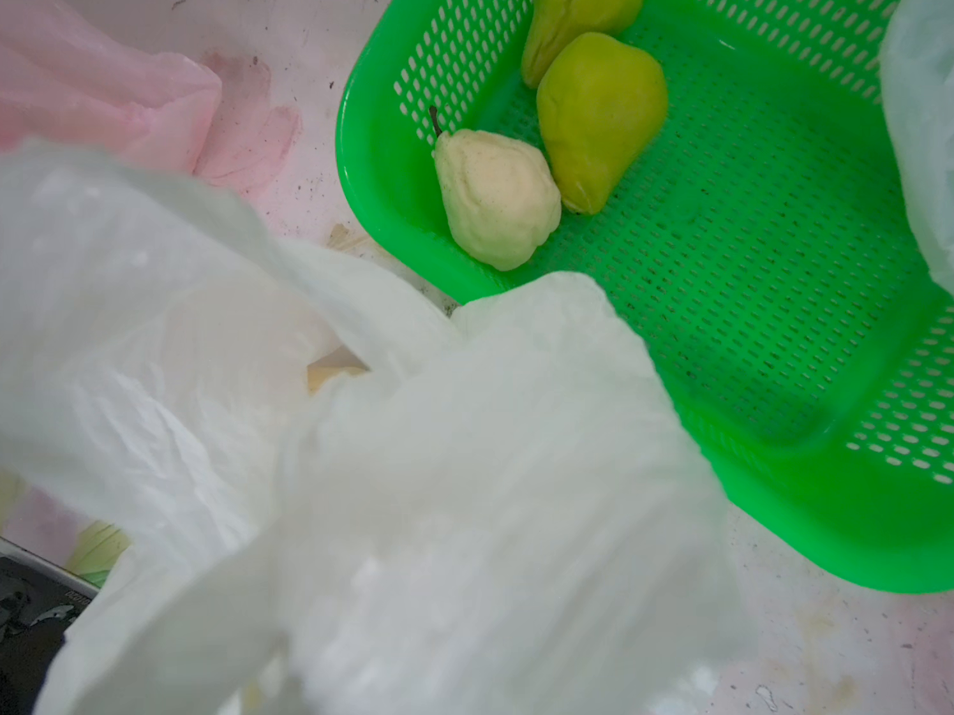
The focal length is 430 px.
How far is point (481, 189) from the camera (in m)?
0.242
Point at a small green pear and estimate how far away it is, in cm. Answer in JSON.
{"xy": [602, 96], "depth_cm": 23.2}
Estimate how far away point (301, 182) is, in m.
0.331
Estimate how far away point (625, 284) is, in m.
0.295
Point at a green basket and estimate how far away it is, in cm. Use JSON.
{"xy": [882, 428], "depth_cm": 25.1}
